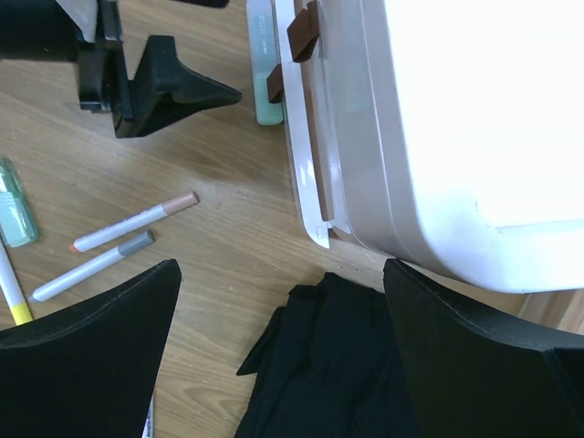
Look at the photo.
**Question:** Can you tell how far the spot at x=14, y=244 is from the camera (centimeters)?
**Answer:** 31.6 centimeters

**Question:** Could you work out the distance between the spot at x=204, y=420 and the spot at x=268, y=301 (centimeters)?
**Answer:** 12.9 centimeters

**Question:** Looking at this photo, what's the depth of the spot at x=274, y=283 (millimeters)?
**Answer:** 340 millimeters

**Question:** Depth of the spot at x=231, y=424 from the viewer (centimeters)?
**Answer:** 33.9 centimeters

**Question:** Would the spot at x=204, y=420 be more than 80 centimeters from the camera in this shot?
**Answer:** no

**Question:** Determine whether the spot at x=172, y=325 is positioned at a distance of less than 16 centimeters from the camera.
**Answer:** no

